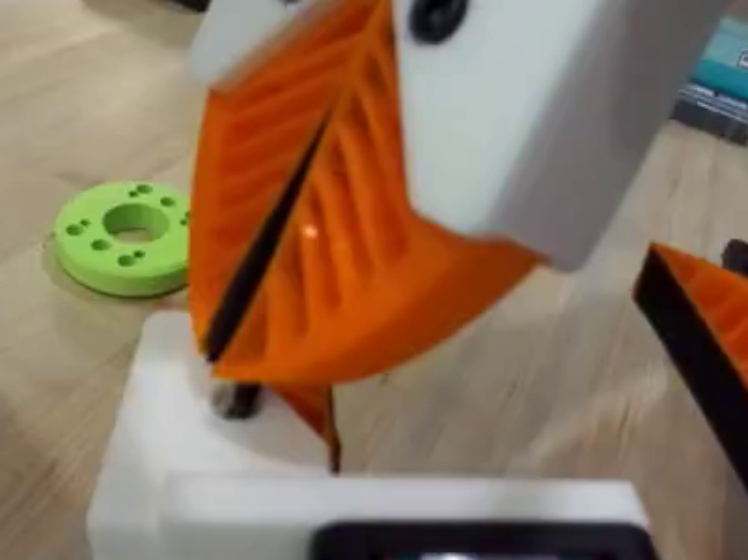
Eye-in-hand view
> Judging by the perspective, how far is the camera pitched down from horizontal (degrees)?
39
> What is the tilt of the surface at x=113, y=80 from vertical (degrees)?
90
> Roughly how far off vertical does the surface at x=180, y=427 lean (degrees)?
78
